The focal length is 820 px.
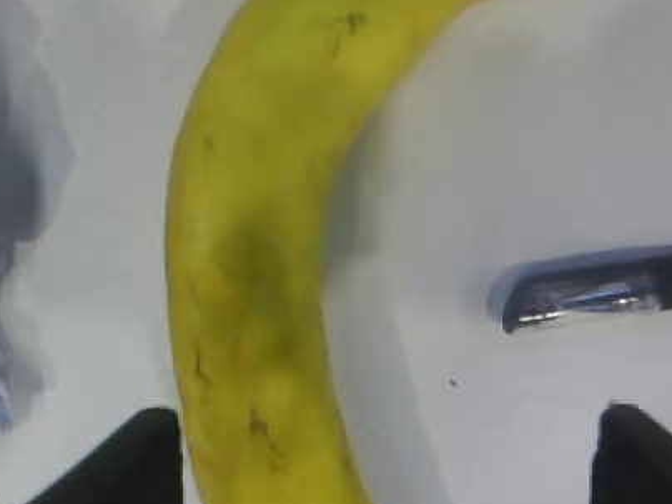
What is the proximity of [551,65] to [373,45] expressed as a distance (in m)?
0.055

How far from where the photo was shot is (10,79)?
186 millimetres

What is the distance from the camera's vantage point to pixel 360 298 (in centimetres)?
19.3

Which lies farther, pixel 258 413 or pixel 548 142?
pixel 548 142

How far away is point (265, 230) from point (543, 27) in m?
0.086

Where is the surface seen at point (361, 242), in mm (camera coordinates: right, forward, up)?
(6, 192, 2)

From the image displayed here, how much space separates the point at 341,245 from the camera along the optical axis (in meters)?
0.192

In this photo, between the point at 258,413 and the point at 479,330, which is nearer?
the point at 258,413

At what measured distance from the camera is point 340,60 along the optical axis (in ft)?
0.510

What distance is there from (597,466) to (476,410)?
0.269 feet

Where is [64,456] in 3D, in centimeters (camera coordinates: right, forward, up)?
(-6.3, 19.4, -4.7)

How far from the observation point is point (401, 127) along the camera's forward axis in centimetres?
19.0

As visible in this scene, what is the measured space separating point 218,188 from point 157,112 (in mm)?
44

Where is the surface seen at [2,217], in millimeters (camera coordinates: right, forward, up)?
(-75, 189, 8)

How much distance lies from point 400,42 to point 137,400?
0.101 m

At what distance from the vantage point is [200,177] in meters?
0.154

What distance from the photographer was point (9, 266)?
0.621ft

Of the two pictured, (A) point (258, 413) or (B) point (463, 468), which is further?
(B) point (463, 468)

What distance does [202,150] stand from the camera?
0.154m

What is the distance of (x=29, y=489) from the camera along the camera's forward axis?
7.64 inches
